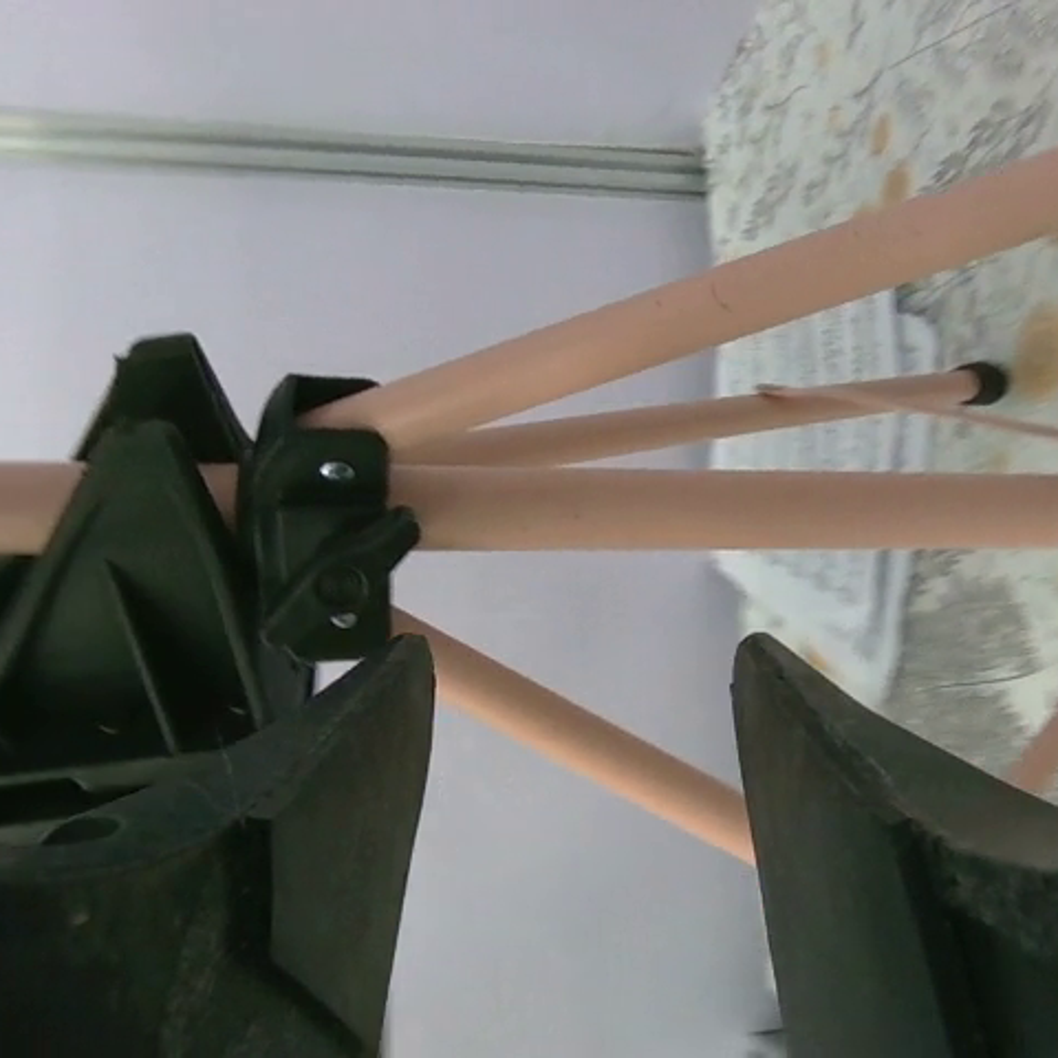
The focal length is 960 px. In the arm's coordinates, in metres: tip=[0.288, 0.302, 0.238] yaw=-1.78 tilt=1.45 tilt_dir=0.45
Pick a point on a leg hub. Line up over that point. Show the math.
Leg hub: pixel (331, 532)
Where the gripper would land: right of the image
Error right in the image ≈ -0.039 m
Error up in the image ≈ 0.021 m
Image right, in the arm's axes = (cos(yaw), sin(yaw)) = (cos(-1.78), sin(-1.78)) = (-0.208, -0.978)
Image up, in the arm's axes = (-sin(yaw), cos(yaw)) = (0.978, -0.208)
Move = error right × image right + error up × image up = -0.039 × (-0.208, -0.978) + 0.021 × (0.978, -0.208) = (0.029, 0.034) m
New position = tip + move = (0.288, 0.302) + (0.029, 0.034) = (0.317, 0.336) m
Distance to move = √(0.029² + 0.034²) = 0.045 m
Already lined up (within 0.02 m)? 0.045 ≥ 0.02, so no
